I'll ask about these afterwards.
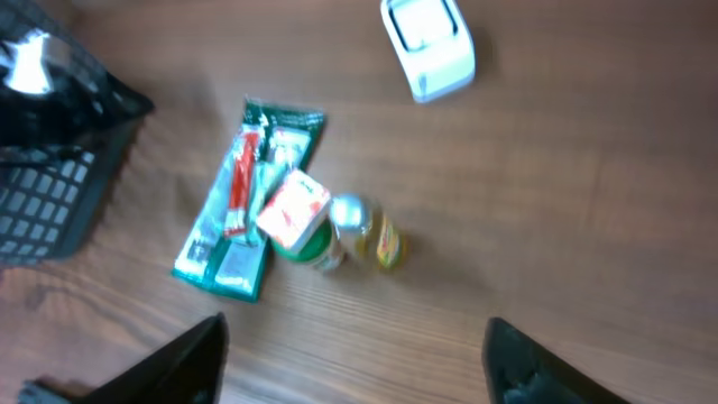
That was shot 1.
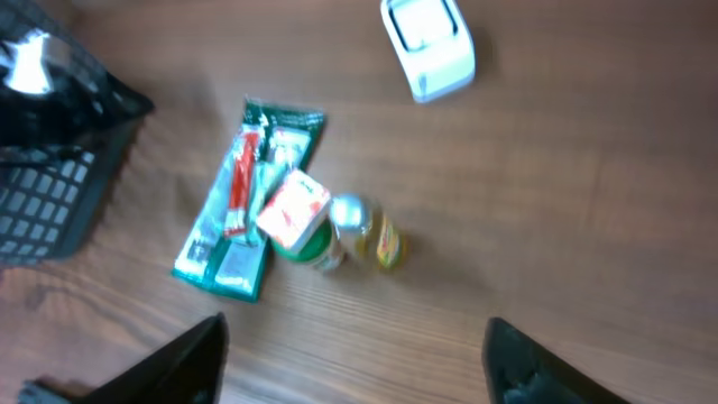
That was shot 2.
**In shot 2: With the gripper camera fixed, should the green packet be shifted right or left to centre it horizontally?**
right

